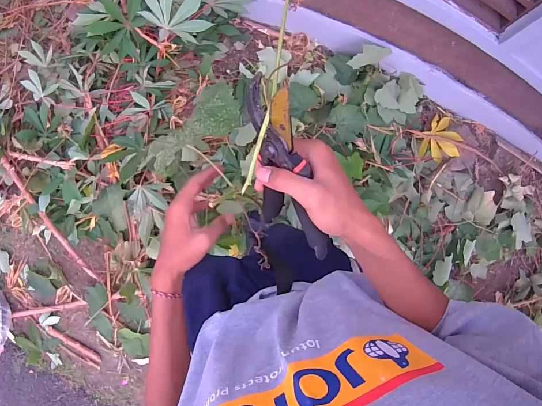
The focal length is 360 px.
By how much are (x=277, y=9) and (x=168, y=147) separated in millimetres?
1040

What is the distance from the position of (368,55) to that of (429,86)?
0.37 meters

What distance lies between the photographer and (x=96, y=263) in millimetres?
1330

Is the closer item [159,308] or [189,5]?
[159,308]

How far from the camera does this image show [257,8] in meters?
1.22

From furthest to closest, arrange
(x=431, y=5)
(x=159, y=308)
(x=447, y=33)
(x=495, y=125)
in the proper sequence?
(x=495, y=125) > (x=447, y=33) > (x=431, y=5) > (x=159, y=308)

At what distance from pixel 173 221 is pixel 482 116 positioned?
148.2cm

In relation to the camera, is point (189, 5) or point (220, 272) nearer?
point (220, 272)

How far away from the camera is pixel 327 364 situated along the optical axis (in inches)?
10.12

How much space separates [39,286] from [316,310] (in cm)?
142.6

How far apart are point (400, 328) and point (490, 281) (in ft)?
5.36

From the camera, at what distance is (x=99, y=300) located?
124.5 cm

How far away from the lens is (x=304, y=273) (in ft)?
1.55

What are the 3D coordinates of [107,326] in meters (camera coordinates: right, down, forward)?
(-0.665, 0.532, 1.312)

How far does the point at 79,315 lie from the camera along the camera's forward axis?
4.330ft

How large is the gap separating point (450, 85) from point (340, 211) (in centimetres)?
126.4

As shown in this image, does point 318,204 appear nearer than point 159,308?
Yes

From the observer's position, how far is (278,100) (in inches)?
11.25

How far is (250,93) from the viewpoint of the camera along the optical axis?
4.446 ft

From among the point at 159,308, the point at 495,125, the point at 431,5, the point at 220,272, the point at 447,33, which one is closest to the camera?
the point at 159,308

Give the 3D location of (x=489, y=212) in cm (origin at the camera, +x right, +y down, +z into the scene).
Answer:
(101.5, 5.7, 140.4)

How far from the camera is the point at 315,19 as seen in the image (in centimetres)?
120.6

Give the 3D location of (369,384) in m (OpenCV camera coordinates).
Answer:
(0.076, 0.130, 0.226)
